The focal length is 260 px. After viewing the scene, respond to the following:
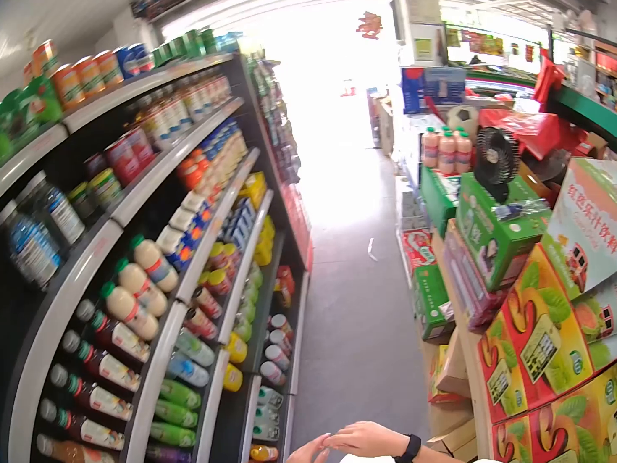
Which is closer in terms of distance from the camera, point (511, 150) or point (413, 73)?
point (511, 150)

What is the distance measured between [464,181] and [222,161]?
2.735 feet

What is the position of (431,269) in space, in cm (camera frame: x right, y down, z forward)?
(68.7, 21.4, 131.8)

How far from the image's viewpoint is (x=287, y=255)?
1.636 m

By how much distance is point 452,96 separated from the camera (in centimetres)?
113.7

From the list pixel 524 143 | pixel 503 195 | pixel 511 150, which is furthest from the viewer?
pixel 524 143

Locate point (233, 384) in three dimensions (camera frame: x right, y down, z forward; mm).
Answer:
(-293, 594, 845)

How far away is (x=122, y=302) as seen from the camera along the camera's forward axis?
41.5 cm

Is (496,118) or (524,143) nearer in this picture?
(524,143)

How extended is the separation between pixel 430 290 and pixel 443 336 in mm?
256

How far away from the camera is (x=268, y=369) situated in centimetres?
110.1

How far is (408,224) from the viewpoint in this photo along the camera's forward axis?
5.582 feet

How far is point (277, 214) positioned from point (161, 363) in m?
1.071

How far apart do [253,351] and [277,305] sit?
0.480 m

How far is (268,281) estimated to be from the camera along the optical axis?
1.298 m

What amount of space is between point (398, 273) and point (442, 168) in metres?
1.004

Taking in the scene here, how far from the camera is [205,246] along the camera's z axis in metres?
0.731

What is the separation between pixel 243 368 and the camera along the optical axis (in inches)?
36.74

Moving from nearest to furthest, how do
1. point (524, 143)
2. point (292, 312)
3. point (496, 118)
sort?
point (524, 143) → point (496, 118) → point (292, 312)

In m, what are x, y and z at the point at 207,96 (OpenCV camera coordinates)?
(-0.376, -0.500, 0.811)

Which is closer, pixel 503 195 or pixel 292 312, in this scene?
pixel 503 195

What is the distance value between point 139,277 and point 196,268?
7.52 inches

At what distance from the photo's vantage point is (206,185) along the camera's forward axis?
0.802 m
